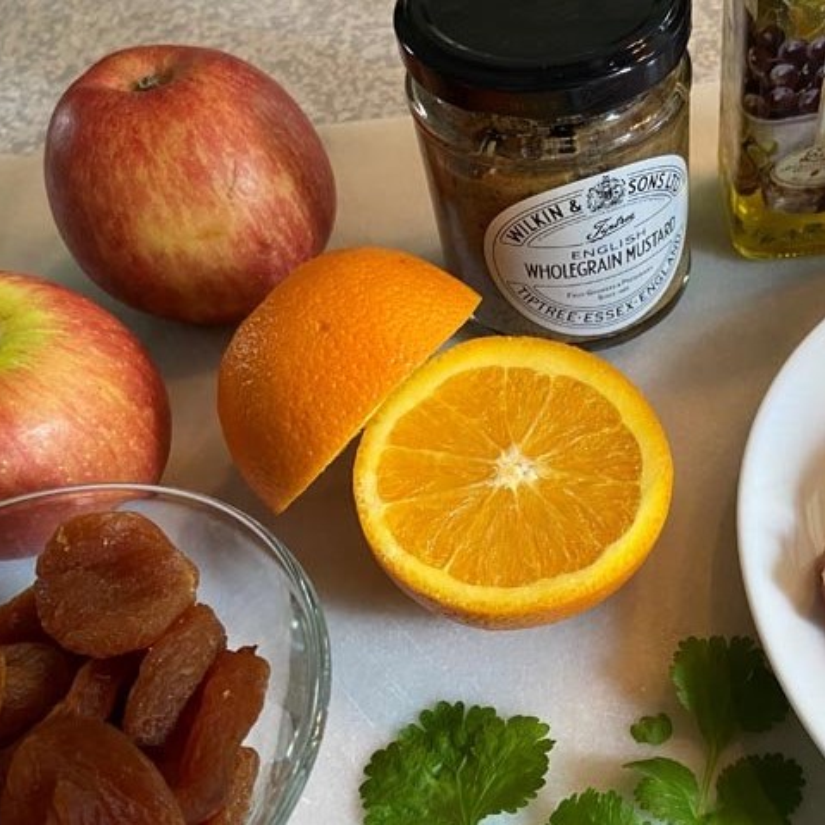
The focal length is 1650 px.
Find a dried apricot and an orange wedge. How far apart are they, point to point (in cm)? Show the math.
Dried apricot: at (111, 584), depth ≈ 35.5 cm
Orange wedge: at (512, 483), depth ≈ 38.4 cm
Gap in the image plane ≈ 8.7 cm
Depth gap = 38.4 - 35.5 = 2.9 cm
Straight-line distance = √(gap in the image plane² + depth gap²) = √(8.7² + 2.9²) = 9.2 cm
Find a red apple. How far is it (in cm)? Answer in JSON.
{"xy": [185, 181], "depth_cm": 41.7}
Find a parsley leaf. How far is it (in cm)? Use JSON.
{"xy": [727, 688], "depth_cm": 37.8}
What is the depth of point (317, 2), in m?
0.582
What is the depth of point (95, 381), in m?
0.393
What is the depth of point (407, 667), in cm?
39.4
